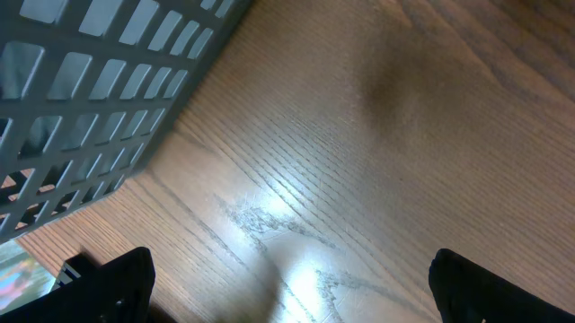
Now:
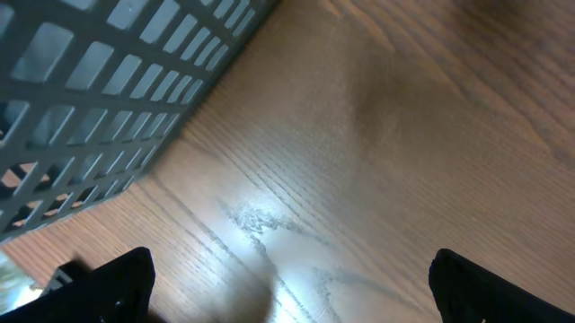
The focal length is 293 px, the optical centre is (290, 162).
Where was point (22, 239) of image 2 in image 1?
[34, 232]
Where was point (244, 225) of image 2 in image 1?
[244, 224]
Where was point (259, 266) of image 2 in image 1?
[260, 266]
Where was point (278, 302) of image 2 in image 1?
[281, 304]
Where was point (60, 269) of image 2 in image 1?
[67, 263]
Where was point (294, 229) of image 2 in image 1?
[296, 229]
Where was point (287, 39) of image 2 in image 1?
[285, 17]
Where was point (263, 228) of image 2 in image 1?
[264, 227]
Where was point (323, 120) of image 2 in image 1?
[327, 110]
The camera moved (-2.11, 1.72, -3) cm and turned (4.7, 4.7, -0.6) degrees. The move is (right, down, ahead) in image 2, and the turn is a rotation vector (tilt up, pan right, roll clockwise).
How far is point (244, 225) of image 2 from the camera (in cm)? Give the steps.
Match in image 1: (244, 224)
Lens distortion: small
With the camera's turn undone = (244, 224) rotated by (-4.7, -4.7, 0.6) degrees = (217, 250)
Disparity in x = 217 - 244 = -27 px
Pixels from centre = 217 - 290 = -73 px
Depth = (focal length * move right - pixels from centre * move ahead) / disparity = (293 * (-2.11) - (-73) * (-3)) / (-27) = (-618.23 - 219) / (-27) = -837.23 / (-27) = 31.0 cm
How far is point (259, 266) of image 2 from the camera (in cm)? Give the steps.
Match in image 1: (260, 266)
Lens distortion: small
With the camera's turn undone = (260, 266) rotated by (-4.7, -4.7, 0.6) degrees = (233, 295)
Disparity in y = 295 - 266 = 29 px
Pixels from centre = 295 - 162 = 133 px
Depth = (focal length * move down - pixels from centre * move ahead) / disparity = (293 * 1.72 - 133 * (-3)) / 29 = (503.96 - (-399)) / 29 = 902.96 / 29 = 31.1 cm
